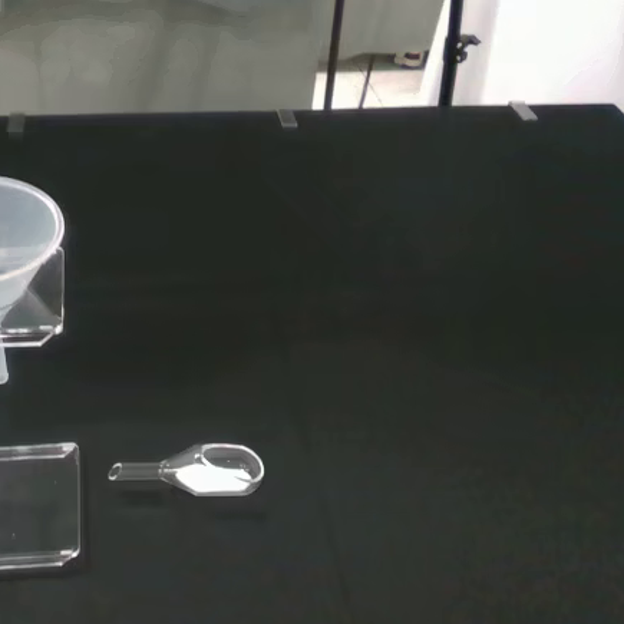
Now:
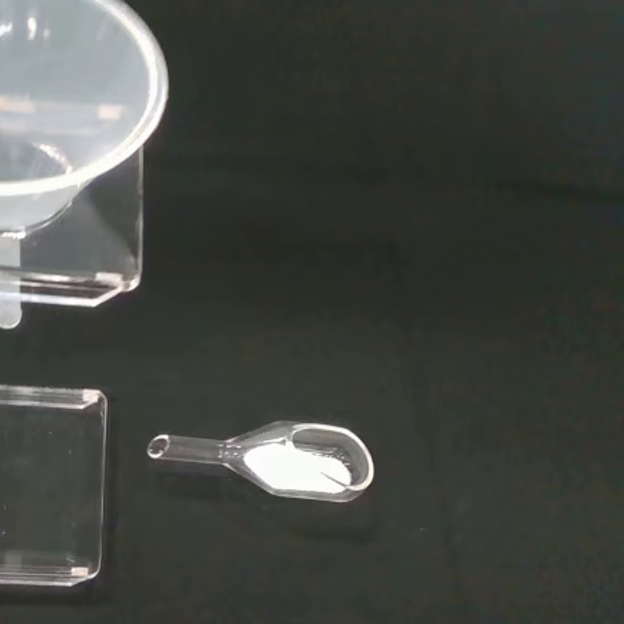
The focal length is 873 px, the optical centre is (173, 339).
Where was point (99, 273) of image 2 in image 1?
[41, 325]
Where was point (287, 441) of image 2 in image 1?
[202, 457]
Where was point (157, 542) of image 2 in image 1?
[118, 533]
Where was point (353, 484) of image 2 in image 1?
[252, 480]
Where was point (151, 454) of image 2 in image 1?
[110, 477]
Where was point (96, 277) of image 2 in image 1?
[39, 328]
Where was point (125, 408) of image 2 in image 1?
[92, 453]
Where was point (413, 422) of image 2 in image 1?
[297, 443]
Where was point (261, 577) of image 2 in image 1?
[191, 548]
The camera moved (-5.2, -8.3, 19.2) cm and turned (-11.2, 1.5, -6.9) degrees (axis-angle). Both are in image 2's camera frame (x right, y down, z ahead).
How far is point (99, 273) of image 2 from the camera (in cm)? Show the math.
Match in image 1: (41, 325)
Lens distortion: small
Corrected for the turn = (41, 325) rotated by (11.2, -1.5, 6.9) degrees = (27, 134)
Shift in y = 134 - 273 = -139 px
Pixels from centre = 134 - 339 = -205 px
Depth = (focal length * move down - pixels from centre * move ahead) / shift = (873 * (-8.3) - (-205) * 19.2) / (-139) = (-7245.9 - (-3936)) / (-139) = -3309.9 / (-139) = 23.8 cm
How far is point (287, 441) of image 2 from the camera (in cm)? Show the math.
Match in image 1: (202, 457)
Lens distortion: small
Corrected for the turn = (202, 457) rotated by (11.2, -1.5, 6.9) degrees = (175, 287)
Shift in y = 287 - 441 = -154 px
Pixels from centre = 287 - 339 = -52 px
Depth = (focal length * move down - pixels from centre * move ahead) / shift = (873 * (-8.3) - (-52) * 19.2) / (-154) = (-7245.9 - (-998.4)) / (-154) = -6247.5 / (-154) = 40.6 cm
